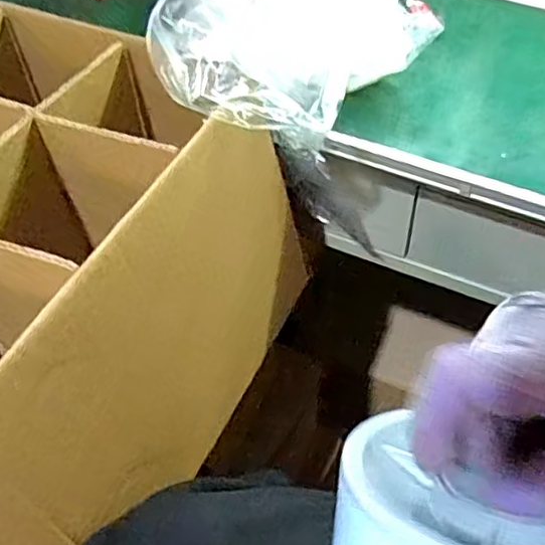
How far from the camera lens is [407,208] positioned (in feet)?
2.059

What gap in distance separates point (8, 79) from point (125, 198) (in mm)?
214

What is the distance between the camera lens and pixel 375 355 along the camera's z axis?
1074 mm

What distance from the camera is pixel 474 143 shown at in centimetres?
58.7

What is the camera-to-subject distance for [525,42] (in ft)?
2.265

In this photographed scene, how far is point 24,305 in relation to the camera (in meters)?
0.441

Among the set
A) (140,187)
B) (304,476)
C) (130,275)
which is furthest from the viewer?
(304,476)

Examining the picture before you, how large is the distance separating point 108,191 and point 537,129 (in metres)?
0.395

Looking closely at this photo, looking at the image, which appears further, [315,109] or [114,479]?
[315,109]

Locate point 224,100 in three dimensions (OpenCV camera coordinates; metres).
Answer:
(-0.032, -0.122, 0.471)

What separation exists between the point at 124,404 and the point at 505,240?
0.375 m

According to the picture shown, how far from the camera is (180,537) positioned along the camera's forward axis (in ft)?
1.234

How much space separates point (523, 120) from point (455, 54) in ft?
0.377

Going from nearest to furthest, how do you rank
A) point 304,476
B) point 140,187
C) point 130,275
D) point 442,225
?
point 130,275 < point 140,187 < point 442,225 < point 304,476

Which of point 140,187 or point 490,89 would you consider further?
point 490,89

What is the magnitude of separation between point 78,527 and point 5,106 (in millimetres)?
299

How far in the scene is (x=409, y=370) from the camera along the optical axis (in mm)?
1071

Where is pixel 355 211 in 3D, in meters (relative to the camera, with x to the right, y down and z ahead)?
(0.087, -0.062, 0.656)

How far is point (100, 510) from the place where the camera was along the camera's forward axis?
419mm

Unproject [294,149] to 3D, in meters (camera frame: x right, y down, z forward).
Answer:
(0.021, -0.106, 0.566)

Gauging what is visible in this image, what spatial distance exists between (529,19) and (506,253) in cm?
31.7

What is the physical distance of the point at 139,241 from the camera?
41.3cm

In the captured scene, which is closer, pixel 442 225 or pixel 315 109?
pixel 315 109
